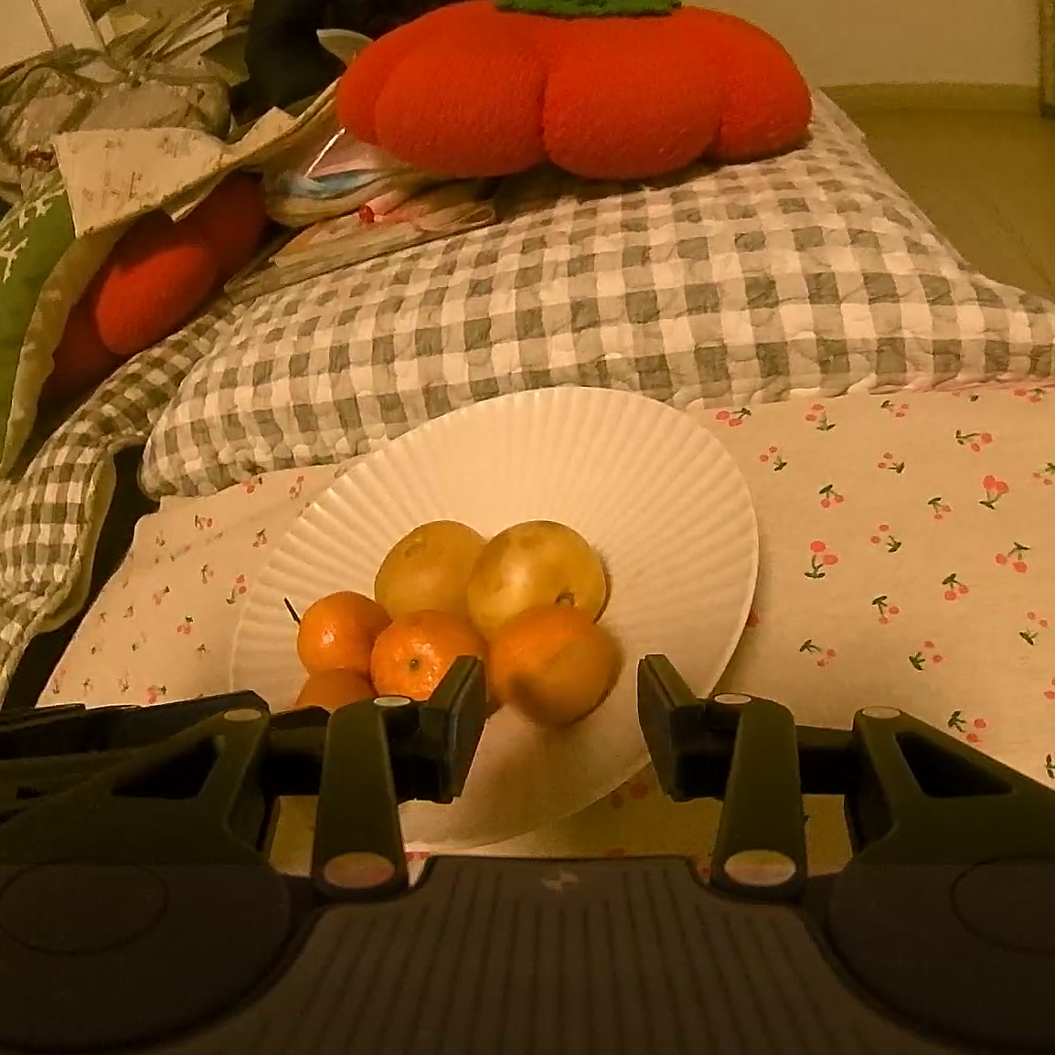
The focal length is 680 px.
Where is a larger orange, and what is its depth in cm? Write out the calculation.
Location: (418, 649)
Edges: (373, 685), (466, 622)
Span in the image = sqrt((466 - 373)^2 + (685 - 622)^2) = 112 px
Physical span ≈ 3.8 cm
Depth = focal length * physical span / span in the image = 680 * 3.8 / 112 = 23.1 cm
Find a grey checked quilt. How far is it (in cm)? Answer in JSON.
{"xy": [763, 282], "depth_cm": 31.1}
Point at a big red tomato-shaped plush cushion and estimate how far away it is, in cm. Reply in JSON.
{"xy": [611, 83], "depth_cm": 35.1}
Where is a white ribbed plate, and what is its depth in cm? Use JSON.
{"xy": [621, 467], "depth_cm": 27.8}
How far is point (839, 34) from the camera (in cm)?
153.5
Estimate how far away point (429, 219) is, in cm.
45.7
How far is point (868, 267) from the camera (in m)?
0.30
